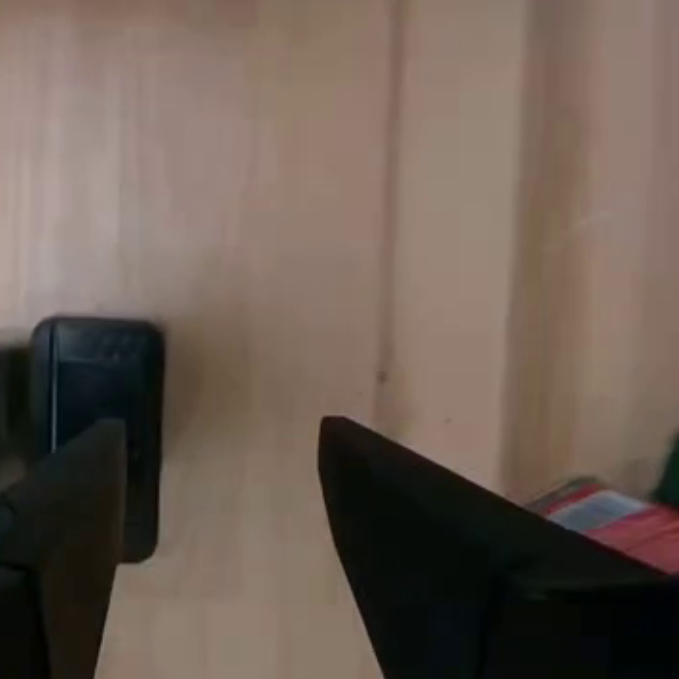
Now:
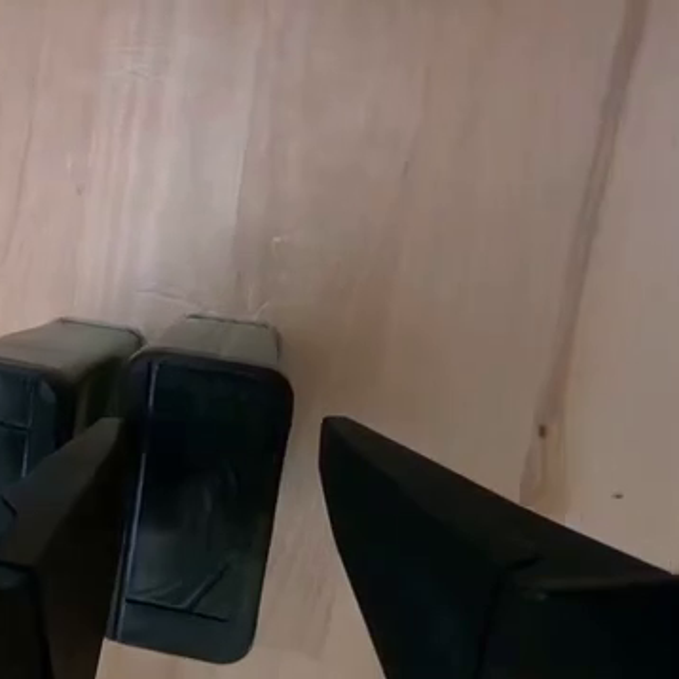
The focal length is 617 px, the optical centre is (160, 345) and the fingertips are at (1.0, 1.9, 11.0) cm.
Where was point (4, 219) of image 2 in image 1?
out of view
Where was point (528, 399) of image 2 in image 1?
[366, 356]
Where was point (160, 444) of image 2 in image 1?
[63, 386]
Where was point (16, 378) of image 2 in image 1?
out of view
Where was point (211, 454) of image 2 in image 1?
[106, 392]
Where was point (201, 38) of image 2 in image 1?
[75, 87]
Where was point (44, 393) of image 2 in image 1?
out of view
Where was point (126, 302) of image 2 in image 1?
[31, 309]
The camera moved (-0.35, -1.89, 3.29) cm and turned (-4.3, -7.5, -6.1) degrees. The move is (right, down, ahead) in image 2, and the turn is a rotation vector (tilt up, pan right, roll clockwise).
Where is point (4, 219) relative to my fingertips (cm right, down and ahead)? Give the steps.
Match in image 1: out of view, so can't triangulate
Depth by eye ≈ 19.0 cm
Right of the camera = (x − centre x) × depth / focal length = (4 − 160) × 19.0 / 617 = -4.8 cm
Down from the camera = (y − centre y) × depth / focal length = (219 − 345) × 19.0 / 617 = -3.9 cm
Offset = (right, down, depth) − fingertips = (-4.8, -3.9, 19.0) − (1.0, 1.9, 11.0) = (-5.8, -5.8, 8.0) cm
Between the fingers? no
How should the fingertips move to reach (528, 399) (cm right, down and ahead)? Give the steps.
Match in image 1: (366, 356)
Lens distortion: small
Without the rotation = (366, 356) rotated by (4.3, 7.5, 6.1) degrees = (460, 337)
Disparity in x = 460 − 528 = -68 px
Pixels from centre = 460 − 160 = 300 px
Depth = (focal length × move right − pixels from centre × move ahead) / disparity = (617 × (-0.35) − 300 × 3.29) / (-68) = (-215.95 − 987) / (-68) = -1202.95 / (-68) = 17.7 cm
Right of the camera = (x − centre x) × depth / focal length = (528 − 160) × 17.7 / 617 = 10.6 cm
Down from the camera = (y − centre y) × depth / focal length = (399 − 345) × 17.7 / 617 = 1.5 cm
Offset = (right, down, depth) − fingertips = (10.6, 1.5, 17.7) − (1.0, 1.9, 11.0) = (9.6, -0.4, 6.7) cm
Between the fingers? no
